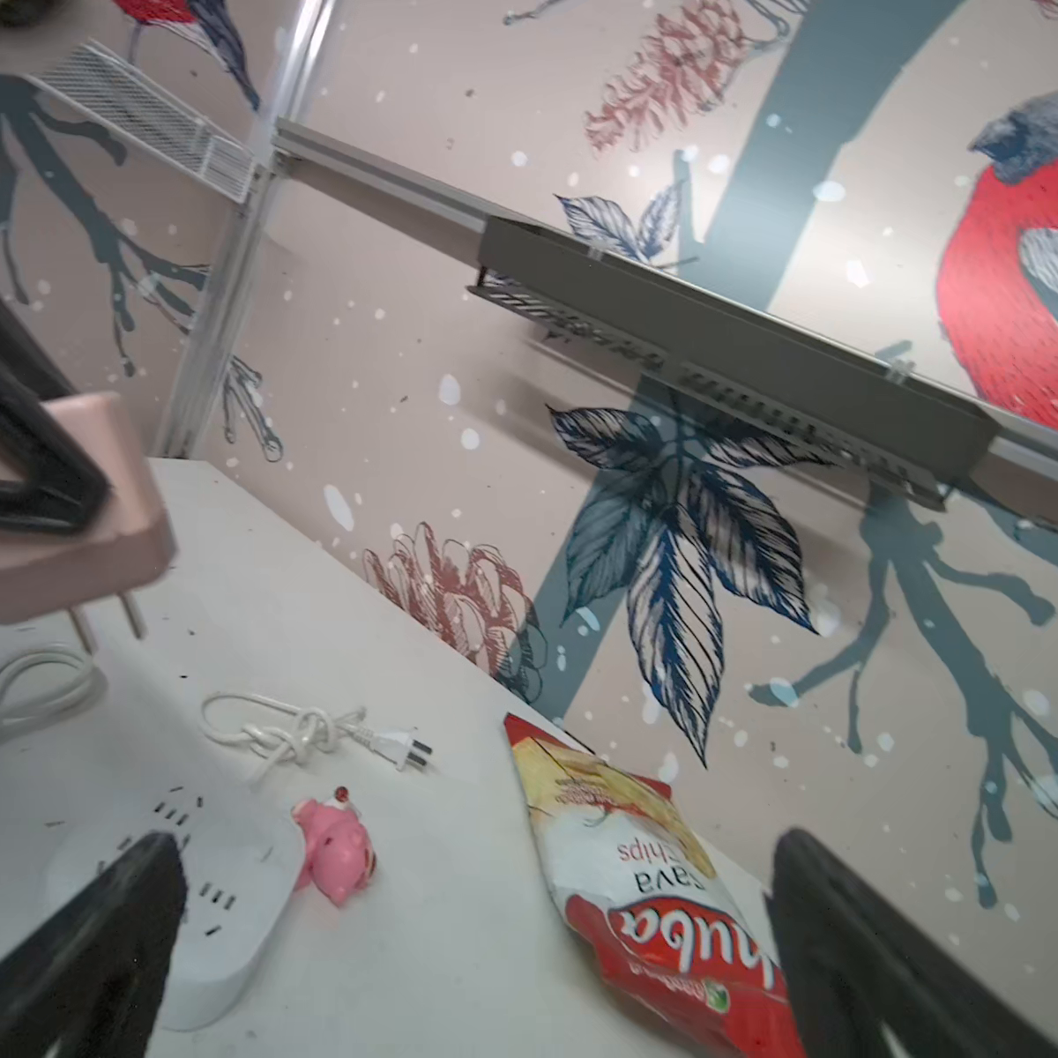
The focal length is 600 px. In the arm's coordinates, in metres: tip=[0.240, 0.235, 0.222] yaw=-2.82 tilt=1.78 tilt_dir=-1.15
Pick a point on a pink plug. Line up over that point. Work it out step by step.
Pink plug: at (40, 579)
Spot straight below the gripper: below the picture
Offset right in the picture ≈ -0.104 m
Offset up in the picture ≈ 0.057 m
Picture right, in the arm's axes = (cos(yaw), sin(yaw)) = (cos(-2.82), sin(-2.82)) = (-0.949, -0.316)
Picture up, in the arm's axes = (-sin(yaw), cos(yaw)) = (0.316, -0.949)
Move = offset right × picture right + offset up × picture up = -0.104 × (-0.949, -0.316) + 0.057 × (0.316, -0.949) = (0.117, -0.021) m
New position = tip + move = (0.240, 0.235) + (0.117, -0.021) = (0.357, 0.214) m
Distance to move = √(0.117² + (-0.021)²) = 0.119 m
Already lined up (within 0.02 m)? 0.119 ≥ 0.02, so no
